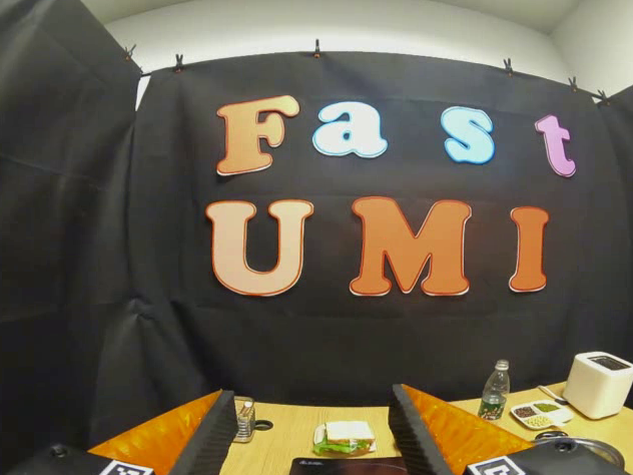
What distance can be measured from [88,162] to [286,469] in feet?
3.238

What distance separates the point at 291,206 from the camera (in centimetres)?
90.5

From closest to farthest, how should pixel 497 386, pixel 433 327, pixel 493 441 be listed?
1. pixel 493 441
2. pixel 497 386
3. pixel 433 327

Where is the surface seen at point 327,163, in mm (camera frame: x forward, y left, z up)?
(913, -31, 244)

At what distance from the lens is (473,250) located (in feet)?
2.699

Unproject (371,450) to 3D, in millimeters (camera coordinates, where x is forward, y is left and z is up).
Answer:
(549, -125, -525)

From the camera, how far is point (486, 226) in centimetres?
82.7

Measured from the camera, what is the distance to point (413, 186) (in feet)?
2.898

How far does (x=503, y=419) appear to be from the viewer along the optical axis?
0.593m

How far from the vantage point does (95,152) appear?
737 mm

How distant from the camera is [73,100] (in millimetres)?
622

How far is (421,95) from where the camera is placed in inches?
36.34

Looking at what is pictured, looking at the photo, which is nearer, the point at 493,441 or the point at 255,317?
the point at 493,441

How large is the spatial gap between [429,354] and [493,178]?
61.6 cm

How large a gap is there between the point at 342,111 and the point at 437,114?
0.993 feet

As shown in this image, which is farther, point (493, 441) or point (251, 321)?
point (251, 321)

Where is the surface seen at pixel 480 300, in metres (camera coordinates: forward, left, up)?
(0.804, -0.463, -0.195)

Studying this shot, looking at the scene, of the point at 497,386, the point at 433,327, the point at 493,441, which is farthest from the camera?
the point at 433,327

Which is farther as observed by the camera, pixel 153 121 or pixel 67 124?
pixel 153 121

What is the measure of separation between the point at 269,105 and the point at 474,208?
0.720m

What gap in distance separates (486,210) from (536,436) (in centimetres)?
70.4

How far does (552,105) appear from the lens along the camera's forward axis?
868 mm

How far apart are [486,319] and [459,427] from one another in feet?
2.769
